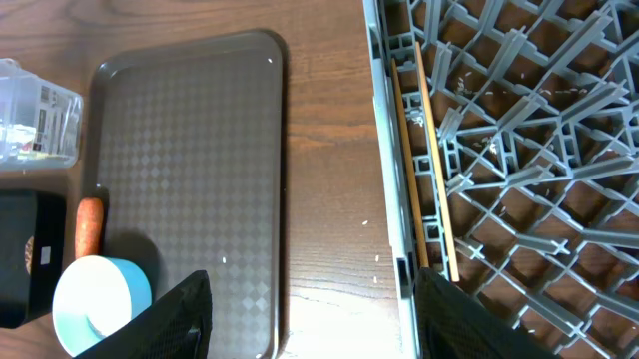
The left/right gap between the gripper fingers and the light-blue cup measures 277 mm to the left.
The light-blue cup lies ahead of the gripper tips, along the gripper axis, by 244 mm.
